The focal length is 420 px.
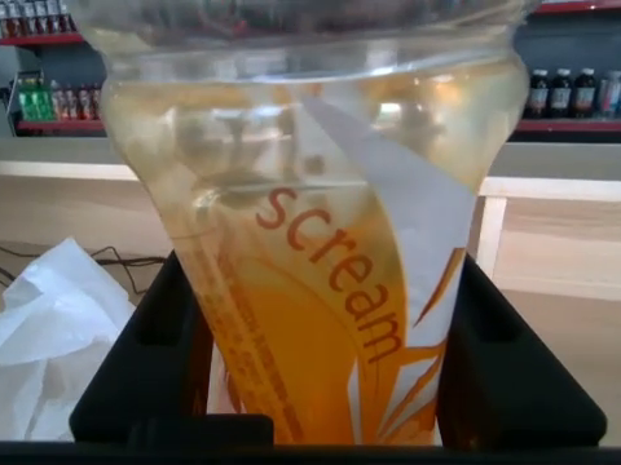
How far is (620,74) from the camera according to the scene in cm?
169.1

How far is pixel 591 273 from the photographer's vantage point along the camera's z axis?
0.49 m

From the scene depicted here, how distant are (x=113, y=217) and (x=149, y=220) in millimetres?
64

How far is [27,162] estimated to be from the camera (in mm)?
506

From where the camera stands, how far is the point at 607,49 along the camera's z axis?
6.075ft

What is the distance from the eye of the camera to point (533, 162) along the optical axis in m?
0.41

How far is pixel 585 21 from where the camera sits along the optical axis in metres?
1.81

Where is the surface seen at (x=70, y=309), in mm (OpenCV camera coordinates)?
(-176, 57, 298)

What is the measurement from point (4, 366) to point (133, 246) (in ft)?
1.05

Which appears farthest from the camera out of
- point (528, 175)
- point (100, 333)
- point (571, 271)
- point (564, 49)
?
point (564, 49)

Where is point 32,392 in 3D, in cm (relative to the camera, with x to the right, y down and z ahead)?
(-22.5, 13.0, 32.7)

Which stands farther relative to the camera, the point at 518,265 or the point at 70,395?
the point at 518,265

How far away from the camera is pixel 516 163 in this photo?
40.7 cm

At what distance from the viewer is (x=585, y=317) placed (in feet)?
1.53

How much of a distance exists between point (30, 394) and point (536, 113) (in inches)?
76.20

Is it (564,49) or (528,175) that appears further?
(564,49)

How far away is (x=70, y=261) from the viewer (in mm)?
312

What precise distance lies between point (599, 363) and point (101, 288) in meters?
0.44

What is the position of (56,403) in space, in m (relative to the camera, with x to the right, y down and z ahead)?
(-0.204, 0.138, 0.325)

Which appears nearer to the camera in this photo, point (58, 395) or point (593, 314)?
point (58, 395)

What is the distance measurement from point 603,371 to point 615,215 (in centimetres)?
16.3

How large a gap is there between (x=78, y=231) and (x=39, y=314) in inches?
13.61

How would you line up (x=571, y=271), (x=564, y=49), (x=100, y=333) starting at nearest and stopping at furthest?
1. (x=100, y=333)
2. (x=571, y=271)
3. (x=564, y=49)
